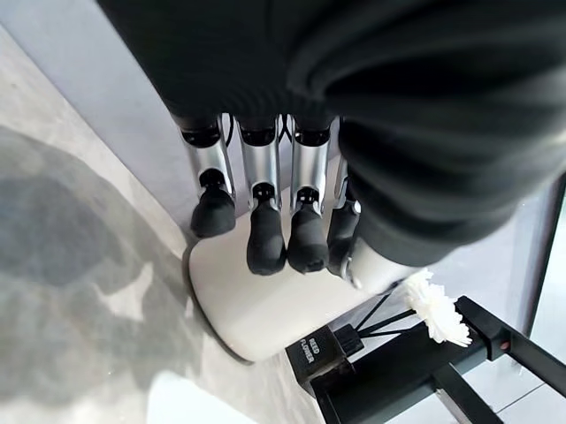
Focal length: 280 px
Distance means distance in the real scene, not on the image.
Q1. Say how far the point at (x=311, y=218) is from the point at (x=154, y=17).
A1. It's about 87 mm.

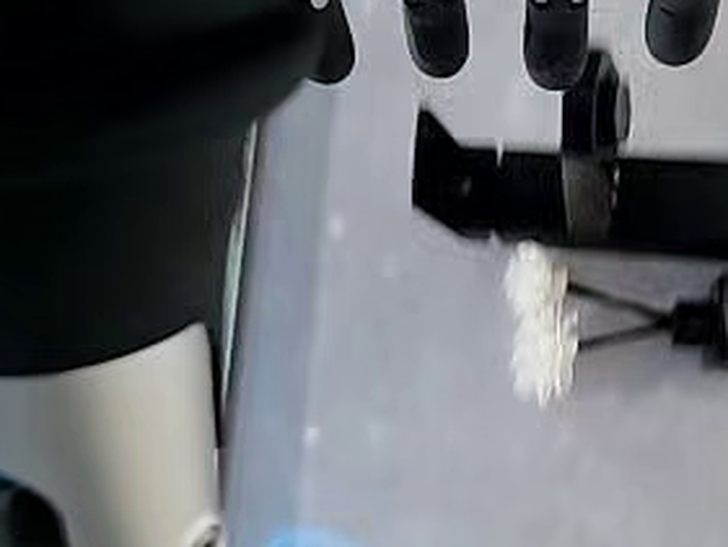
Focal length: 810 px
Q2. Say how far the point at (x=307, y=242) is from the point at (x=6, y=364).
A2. It's about 399 mm.

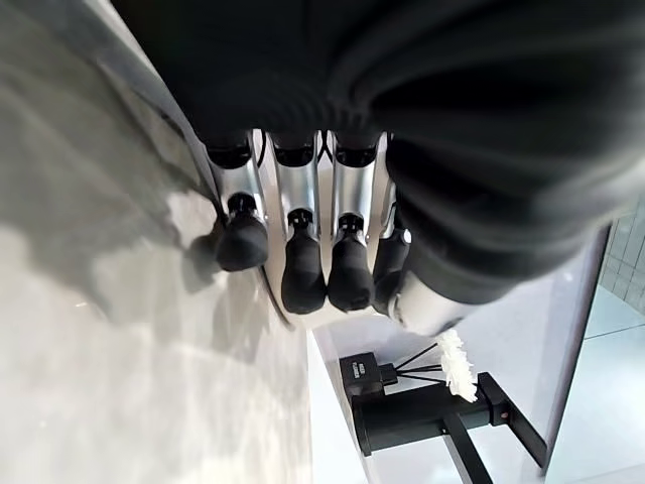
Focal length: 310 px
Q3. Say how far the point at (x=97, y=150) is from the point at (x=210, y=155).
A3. It's about 42 mm.

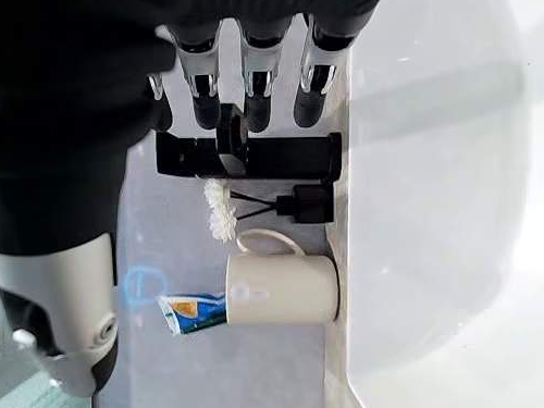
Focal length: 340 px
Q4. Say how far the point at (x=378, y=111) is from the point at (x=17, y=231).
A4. It's about 303 mm.

